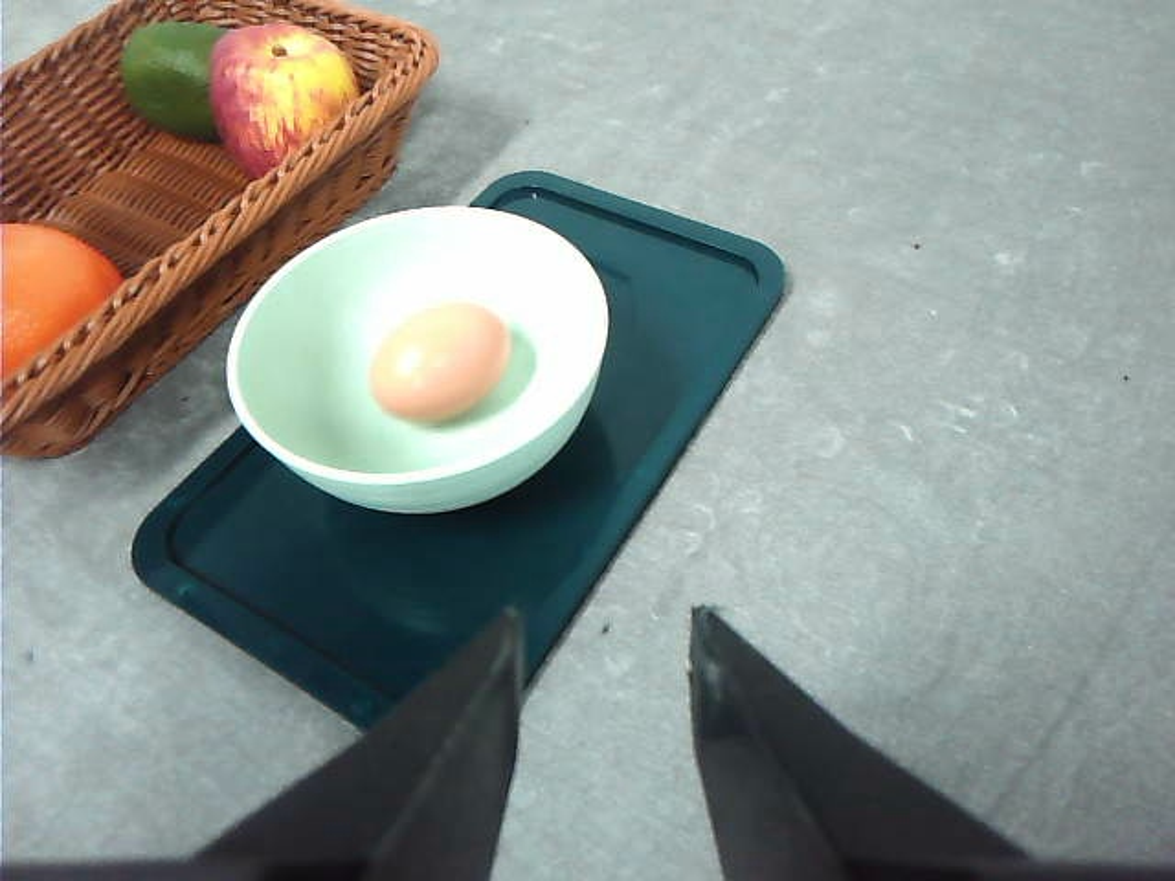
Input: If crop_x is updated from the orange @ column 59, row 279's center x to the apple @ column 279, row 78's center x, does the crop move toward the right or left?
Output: right
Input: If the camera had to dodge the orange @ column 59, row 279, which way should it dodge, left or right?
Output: right
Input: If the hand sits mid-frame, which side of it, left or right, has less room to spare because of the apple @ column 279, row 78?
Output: left
